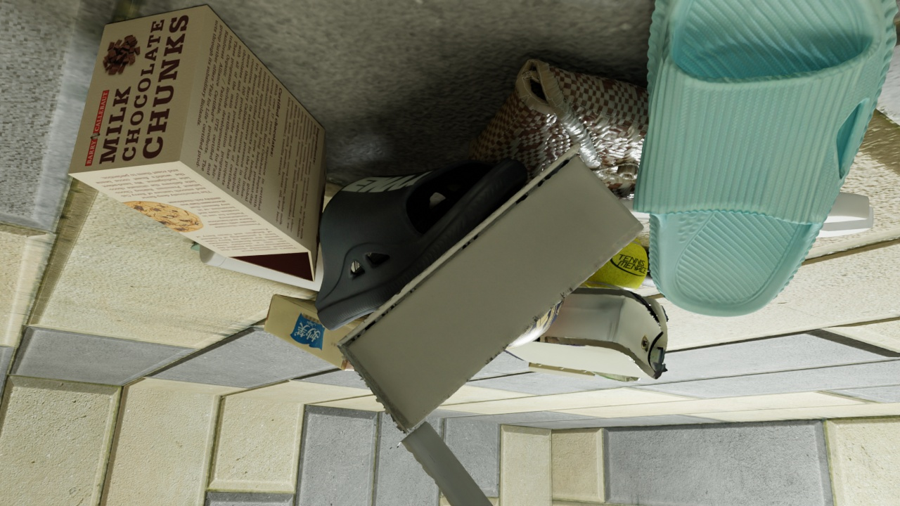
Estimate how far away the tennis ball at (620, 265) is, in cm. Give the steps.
Edge pixels: (586, 284), (638, 239)
Physical size ~ 6.8 cm
Size in the image = sqrt((638 - 586)**2 + (284 - 239)**2) = 69 px
Focal length ~ 650 px
Depth = focal length * physical size / size in the image = 650 * 6.8 / 69 = 64.1 cm
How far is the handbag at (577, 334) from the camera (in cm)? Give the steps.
Edge pixels: (509, 348), (665, 371)
Physical size ~ 15.5 cm
Size in the image = sqrt((665 - 509)**2 + (371 - 348)**2) = 158 px
Depth = focal length * physical size / size in the image = 650 * 15.5 / 158 = 63.8 cm
